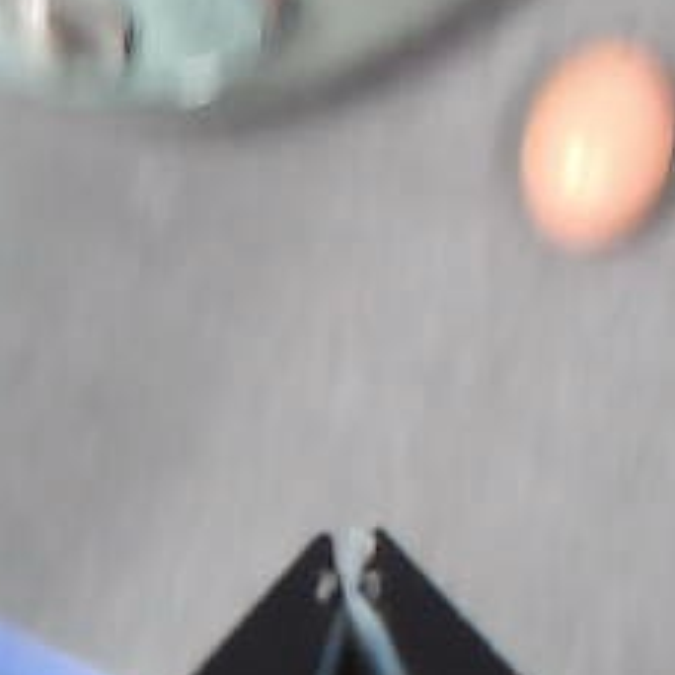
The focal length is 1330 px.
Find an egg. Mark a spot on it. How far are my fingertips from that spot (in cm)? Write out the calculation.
Where the fingertips would meet: pixel (350, 567), depth ≈ 13.4 cm
Egg: pixel (602, 140), depth ≈ 37.5 cm
Forward = object depth - fingertip depth = 37.5 - 13.4 = 24.1 cm
Right of the fingertips ≈ 7.1 cm
Down from the fingertips ≈ -7.3 cm
Distance = sqrt(forward^2 + right^2 + down^2) = sqrt(24.1^2 + 7.1^2 + (-7.3)^2) = 26.2 cm
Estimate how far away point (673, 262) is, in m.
0.391
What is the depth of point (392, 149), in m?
0.436
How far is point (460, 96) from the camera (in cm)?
43.7
